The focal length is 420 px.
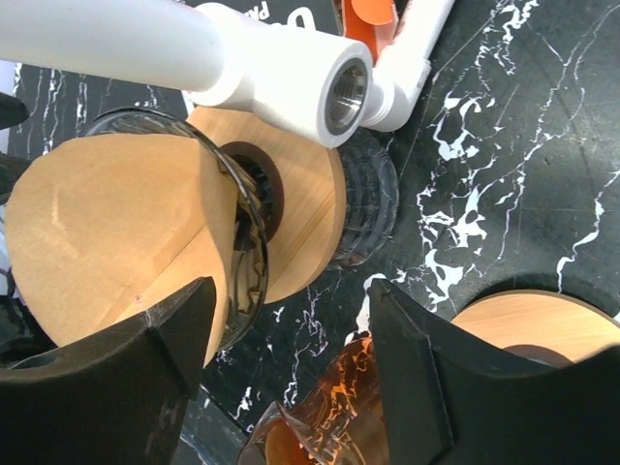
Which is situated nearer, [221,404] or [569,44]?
[569,44]

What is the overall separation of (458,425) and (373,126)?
0.21m

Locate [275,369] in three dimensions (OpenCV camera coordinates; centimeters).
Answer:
(-3.1, 12.3, 37.5)

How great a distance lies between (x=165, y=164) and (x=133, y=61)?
0.04m

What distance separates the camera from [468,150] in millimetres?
266

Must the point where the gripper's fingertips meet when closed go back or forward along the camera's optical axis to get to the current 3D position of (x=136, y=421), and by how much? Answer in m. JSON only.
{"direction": "back", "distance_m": 0.070}

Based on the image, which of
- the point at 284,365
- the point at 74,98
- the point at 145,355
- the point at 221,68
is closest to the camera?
the point at 145,355

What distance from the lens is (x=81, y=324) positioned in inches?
6.46

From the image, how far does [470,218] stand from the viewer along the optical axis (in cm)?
27.1

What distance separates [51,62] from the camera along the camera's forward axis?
99 mm

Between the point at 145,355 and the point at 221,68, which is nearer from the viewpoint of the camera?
the point at 145,355

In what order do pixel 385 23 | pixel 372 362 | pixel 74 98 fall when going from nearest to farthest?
1. pixel 385 23
2. pixel 372 362
3. pixel 74 98

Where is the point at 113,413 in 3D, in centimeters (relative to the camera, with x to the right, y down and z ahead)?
(-3.3, 3.1, 7.0)

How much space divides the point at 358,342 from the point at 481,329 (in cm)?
9.9

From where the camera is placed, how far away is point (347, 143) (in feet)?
0.85

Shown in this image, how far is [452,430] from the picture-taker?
0.204 ft

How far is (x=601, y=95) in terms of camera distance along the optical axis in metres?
0.23

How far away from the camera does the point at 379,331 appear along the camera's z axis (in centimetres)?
12.0

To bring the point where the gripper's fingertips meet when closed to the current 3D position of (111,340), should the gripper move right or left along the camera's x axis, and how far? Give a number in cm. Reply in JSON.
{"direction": "left", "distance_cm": 3.3}

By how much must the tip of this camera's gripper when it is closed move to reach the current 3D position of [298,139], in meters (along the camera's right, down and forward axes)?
(0.002, -0.065, 0.058)

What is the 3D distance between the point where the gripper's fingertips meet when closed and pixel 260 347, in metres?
0.25

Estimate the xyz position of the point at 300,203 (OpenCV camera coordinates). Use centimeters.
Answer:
(-0.5, -1.4, 21.1)

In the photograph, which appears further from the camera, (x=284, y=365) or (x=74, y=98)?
(x=74, y=98)

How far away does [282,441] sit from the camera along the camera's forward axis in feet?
0.80

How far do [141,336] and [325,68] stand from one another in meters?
0.10

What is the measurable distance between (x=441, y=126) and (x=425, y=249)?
82 mm

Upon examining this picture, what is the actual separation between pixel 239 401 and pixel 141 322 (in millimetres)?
339
